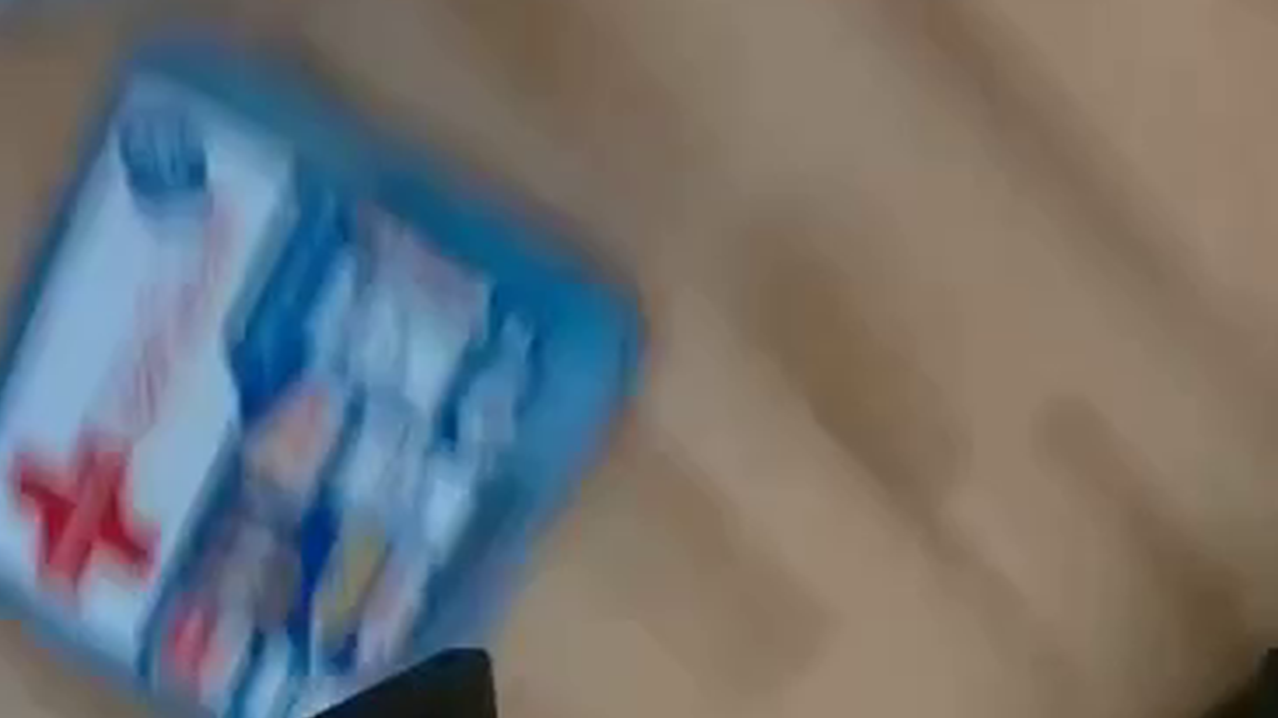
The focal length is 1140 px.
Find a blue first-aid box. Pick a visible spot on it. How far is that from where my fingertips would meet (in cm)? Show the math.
Where the fingertips would meet: pixel (915, 717), depth ≈ 10.9 cm
Blue first-aid box: pixel (309, 380), depth ≈ 26.3 cm
Forward = object depth - fingertip depth = 26.3 - 10.9 = 15.4 cm
Right of the fingertips ≈ -12.5 cm
Down from the fingertips ≈ -5.2 cm
Distance = √(forward² + right² + down²) = √(15.4² + (-12.5)² + (-5.2)²) = 20.5 cm
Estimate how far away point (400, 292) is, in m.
0.258
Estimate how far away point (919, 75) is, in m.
0.273
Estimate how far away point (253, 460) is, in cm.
26.8
